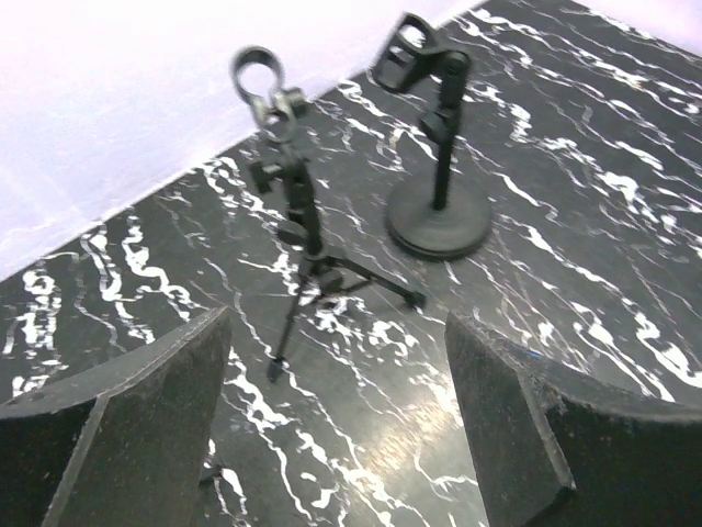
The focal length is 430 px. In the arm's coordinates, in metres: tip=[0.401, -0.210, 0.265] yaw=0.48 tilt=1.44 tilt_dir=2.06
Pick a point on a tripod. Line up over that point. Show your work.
Tripod: at (323, 262)
Spot straight below the gripper: (363, 446)
Error right in the picture ≈ -0.028 m
Error up in the picture ≈ 0.123 m
Picture right, in the arm's axes = (cos(yaw), sin(yaw)) = (cos(0.48), sin(0.48)) = (0.887, 0.462)
Picture up, in the arm's axes = (-sin(yaw), cos(yaw)) = (-0.462, 0.887)
Move = error right × picture right + error up × picture up = -0.028 × (0.887, 0.462) + 0.123 × (-0.462, 0.887) = (-0.082, 0.096) m
New position = tip + move = (0.401, -0.210) + (-0.082, 0.096) = (0.319, -0.114) m
Length of the move = √((-0.082)² + 0.096²) = 0.126 m
Lined up before moving (within 0.02 m)? 0.126 ≥ 0.02, so no
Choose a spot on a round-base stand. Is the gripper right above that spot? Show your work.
Round-base stand: at (432, 235)
Spot straight below the gripper: (363, 446)
Error right in the picture ≈ 0.075 m
Error up in the picture ≈ 0.198 m
Picture right, in the arm's axes = (cos(yaw), sin(yaw)) = (cos(0.48), sin(0.48)) = (0.887, 0.462)
Picture up, in the arm's axes = (-sin(yaw), cos(yaw)) = (-0.462, 0.887)
Move = error right × picture right + error up × picture up = 0.075 × (0.887, 0.462) + 0.198 × (-0.462, 0.887) = (-0.025, 0.210) m
New position = tip + move = (0.401, -0.210) + (-0.025, 0.210) = (0.376, 0.000) m
Length of the move = √((-0.025)² + 0.210²) = 0.211 m
Lined up (within 0.02 m)? 0.211 ≥ 0.02, so no
